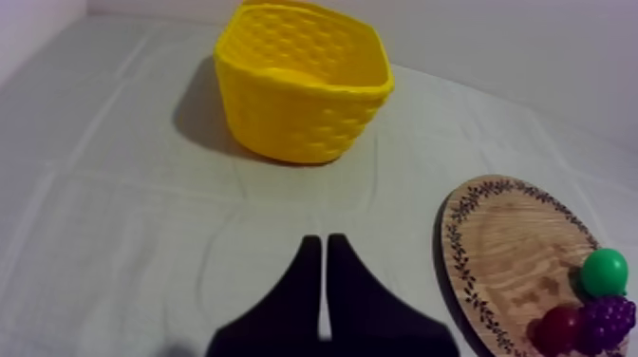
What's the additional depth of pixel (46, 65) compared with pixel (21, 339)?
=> 0.246 m
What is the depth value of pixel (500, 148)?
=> 0.579 m
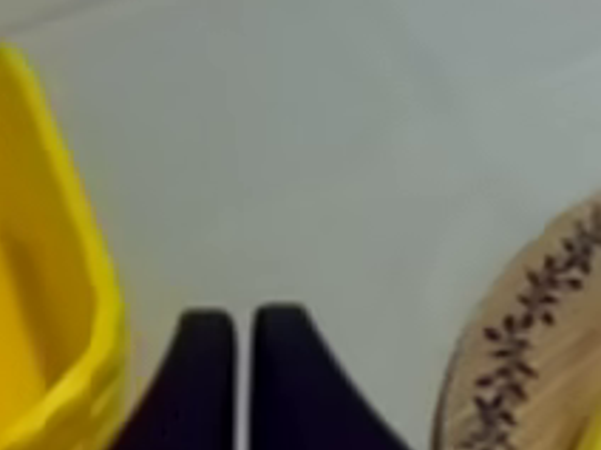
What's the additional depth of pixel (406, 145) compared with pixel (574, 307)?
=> 0.088 m
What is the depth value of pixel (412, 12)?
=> 0.652 m
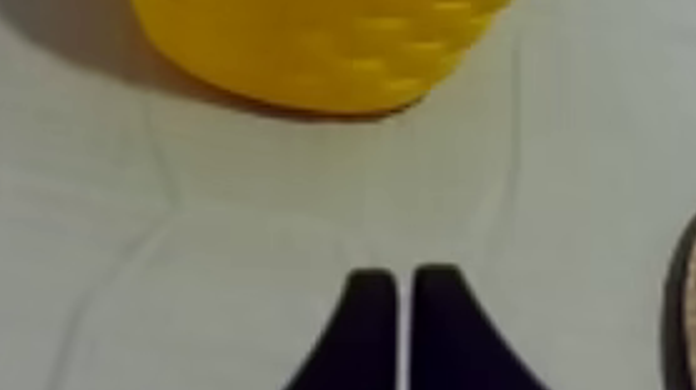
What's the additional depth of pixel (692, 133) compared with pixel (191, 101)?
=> 0.082 m
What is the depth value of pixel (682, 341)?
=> 0.383 m
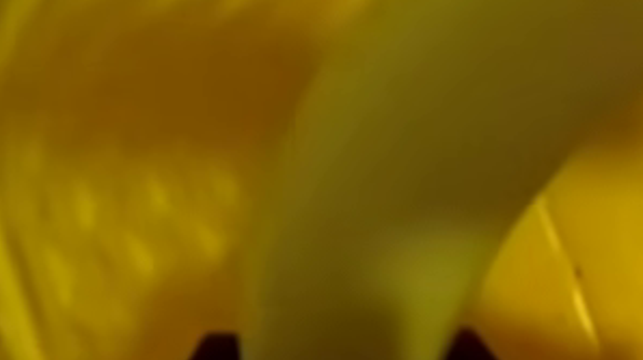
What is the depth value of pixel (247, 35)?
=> 0.190 m
